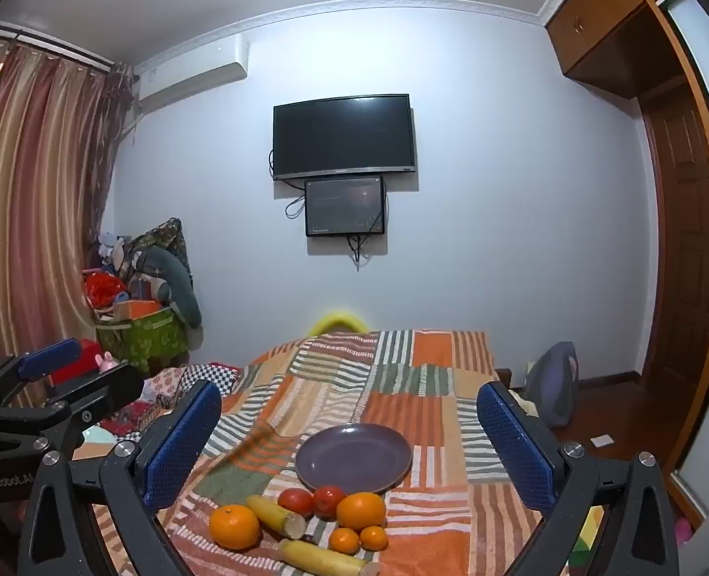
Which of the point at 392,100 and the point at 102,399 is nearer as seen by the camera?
the point at 102,399

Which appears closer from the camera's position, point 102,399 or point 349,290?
point 102,399

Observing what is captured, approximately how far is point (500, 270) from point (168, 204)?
6.597 ft

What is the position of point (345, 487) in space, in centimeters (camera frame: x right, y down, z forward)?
(-1.3, 29.8, 38.6)

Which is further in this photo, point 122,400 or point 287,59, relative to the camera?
point 287,59

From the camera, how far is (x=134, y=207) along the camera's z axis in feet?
5.498

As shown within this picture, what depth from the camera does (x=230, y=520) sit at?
0.864 feet

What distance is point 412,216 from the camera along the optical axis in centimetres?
149.9

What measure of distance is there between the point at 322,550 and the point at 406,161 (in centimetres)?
149.5

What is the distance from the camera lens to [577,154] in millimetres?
1317

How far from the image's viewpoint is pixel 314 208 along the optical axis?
1.467m

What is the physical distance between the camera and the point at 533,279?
146.5cm

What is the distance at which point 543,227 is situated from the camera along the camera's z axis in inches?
55.82

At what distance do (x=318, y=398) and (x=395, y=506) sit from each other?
1.167 ft

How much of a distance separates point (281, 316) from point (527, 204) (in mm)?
1488

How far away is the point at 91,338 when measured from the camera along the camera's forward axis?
1256mm

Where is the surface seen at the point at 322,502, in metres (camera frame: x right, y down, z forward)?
(-0.040, 0.275, 0.320)

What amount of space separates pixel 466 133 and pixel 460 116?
0.340ft

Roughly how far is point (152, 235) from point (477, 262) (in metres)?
1.850

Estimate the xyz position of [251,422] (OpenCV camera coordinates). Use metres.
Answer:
(-0.221, 0.288, 0.585)

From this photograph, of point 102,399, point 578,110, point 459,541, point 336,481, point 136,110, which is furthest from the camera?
point 136,110

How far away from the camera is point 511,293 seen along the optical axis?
4.897 ft

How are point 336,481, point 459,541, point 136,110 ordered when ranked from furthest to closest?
point 136,110
point 336,481
point 459,541
